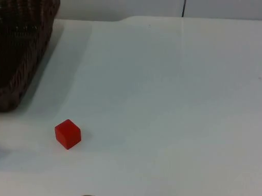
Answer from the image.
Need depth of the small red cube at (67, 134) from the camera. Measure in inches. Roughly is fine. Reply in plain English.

The small red cube at (67, 134) has a depth from the camera of 19 in.

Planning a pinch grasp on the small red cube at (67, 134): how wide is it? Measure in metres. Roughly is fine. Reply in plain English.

To fit around the small red cube at (67, 134), the fingers should spread 0.04 m.

